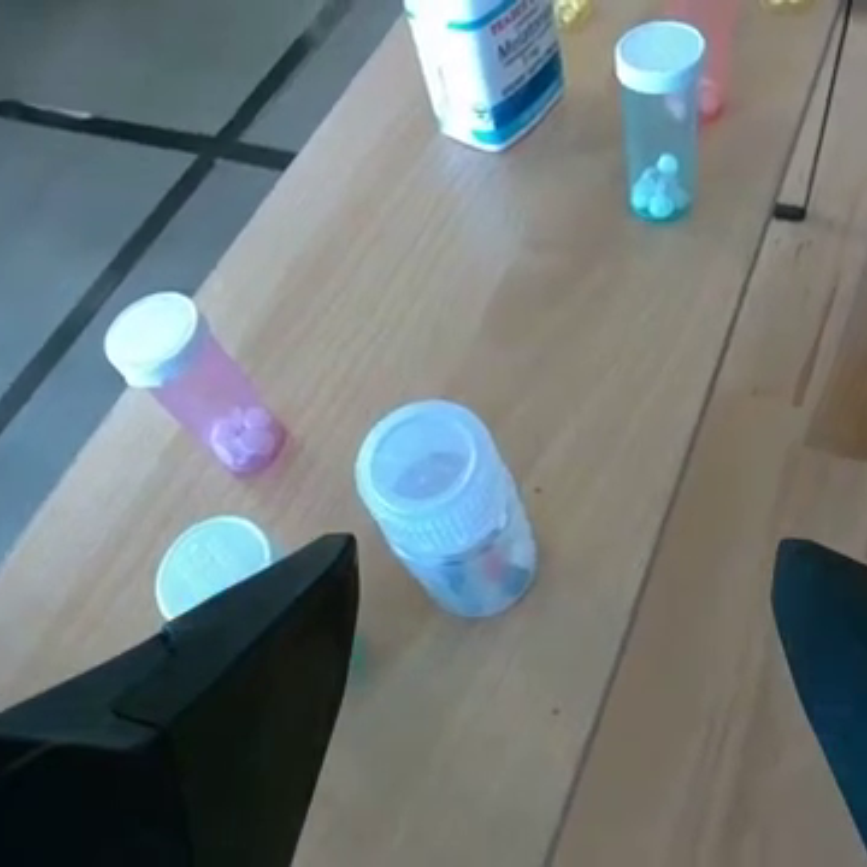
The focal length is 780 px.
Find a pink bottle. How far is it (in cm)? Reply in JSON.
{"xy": [164, 352], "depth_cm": 20.0}
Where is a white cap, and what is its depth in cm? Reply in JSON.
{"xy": [658, 56], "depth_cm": 23.2}
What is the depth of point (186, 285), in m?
1.766
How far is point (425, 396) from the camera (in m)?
0.255
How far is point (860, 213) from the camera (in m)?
0.450
